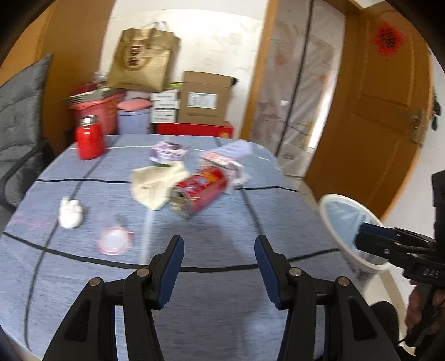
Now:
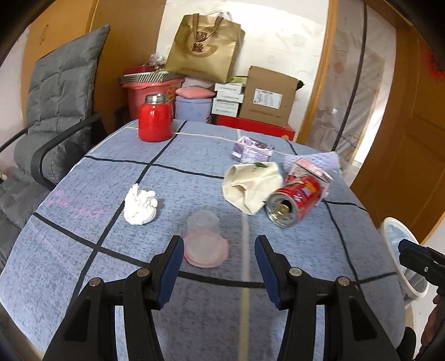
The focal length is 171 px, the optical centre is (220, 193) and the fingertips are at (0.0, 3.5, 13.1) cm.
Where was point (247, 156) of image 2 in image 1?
[163, 159]
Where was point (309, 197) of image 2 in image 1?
[207, 186]
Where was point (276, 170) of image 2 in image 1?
[181, 168]
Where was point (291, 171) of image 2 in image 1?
[198, 165]
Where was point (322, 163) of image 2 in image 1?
[230, 153]
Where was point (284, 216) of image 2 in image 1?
[183, 207]
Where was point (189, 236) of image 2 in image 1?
[103, 232]
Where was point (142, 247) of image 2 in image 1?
[73, 244]
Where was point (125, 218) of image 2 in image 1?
[61, 224]
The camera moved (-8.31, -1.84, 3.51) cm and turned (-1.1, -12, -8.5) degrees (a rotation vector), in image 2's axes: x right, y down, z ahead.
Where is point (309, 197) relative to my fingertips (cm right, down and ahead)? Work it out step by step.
In image 1: (207, 186)
Lens distortion: too large to triangulate
Estimated depth ≈ 19.7 cm
Right of the camera ≈ 11.3 cm
Down from the camera ≈ 0.4 cm
From the fingertips = (right, down, depth) - fingertips = (11.3, 0.4, 19.7) - (0.0, 3.5, 13.1) = (11.3, -3.1, 6.6) cm
Would closing now pinch that exact spot? no
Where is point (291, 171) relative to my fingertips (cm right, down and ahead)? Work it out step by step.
In image 1: (198, 165)
Lens distortion: too large to triangulate
Estimated depth ≈ 26.9 cm
Right of the camera ≈ 11.9 cm
Down from the camera ≈ -3.8 cm
From the fingertips = (right, down, depth) - fingertips = (11.9, -3.8, 26.9) - (0.0, 3.5, 13.1) = (11.9, -7.3, 13.8) cm
Would closing now pinch that exact spot? no
